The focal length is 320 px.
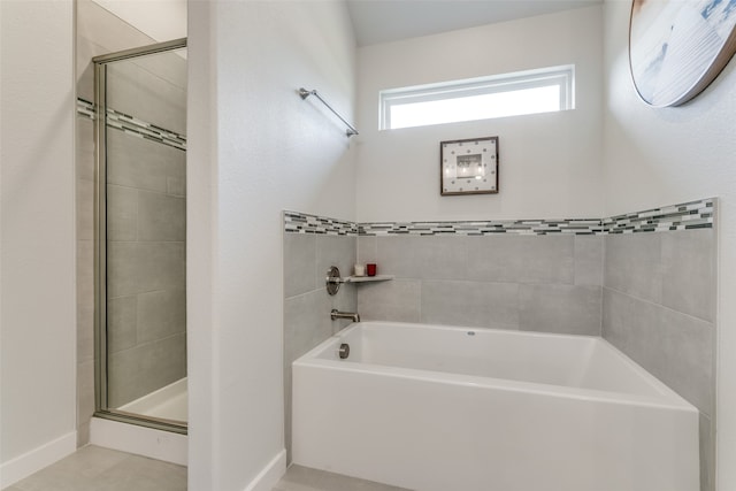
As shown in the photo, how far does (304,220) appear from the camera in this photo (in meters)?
1.62

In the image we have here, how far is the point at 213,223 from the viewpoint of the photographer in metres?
1.05

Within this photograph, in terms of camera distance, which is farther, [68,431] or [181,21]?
[181,21]

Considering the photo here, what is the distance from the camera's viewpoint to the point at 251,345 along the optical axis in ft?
4.00

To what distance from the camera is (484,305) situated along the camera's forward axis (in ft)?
7.04

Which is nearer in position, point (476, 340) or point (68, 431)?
point (68, 431)

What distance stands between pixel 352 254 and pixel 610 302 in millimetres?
1610

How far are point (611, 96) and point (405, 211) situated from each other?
1372 mm

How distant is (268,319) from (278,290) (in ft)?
0.44

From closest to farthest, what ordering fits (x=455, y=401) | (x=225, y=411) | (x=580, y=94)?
(x=225, y=411), (x=455, y=401), (x=580, y=94)

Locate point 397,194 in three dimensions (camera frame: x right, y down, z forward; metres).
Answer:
(0.22, -0.38, 2.34)

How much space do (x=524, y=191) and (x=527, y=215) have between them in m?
0.16

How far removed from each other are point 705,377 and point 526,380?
3.36ft

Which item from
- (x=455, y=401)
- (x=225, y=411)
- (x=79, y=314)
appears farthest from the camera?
(x=79, y=314)

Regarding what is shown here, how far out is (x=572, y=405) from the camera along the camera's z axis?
117cm

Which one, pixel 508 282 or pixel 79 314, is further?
pixel 508 282

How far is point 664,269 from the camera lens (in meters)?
1.27

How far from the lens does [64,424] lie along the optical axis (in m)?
1.45

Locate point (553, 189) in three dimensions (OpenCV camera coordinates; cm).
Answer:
(120, -37, 204)

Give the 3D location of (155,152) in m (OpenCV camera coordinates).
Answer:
(-1.23, -0.54, 1.83)

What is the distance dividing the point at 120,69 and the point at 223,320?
4.94ft

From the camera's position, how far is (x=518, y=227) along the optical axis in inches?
82.5

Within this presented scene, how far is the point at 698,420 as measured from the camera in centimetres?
105
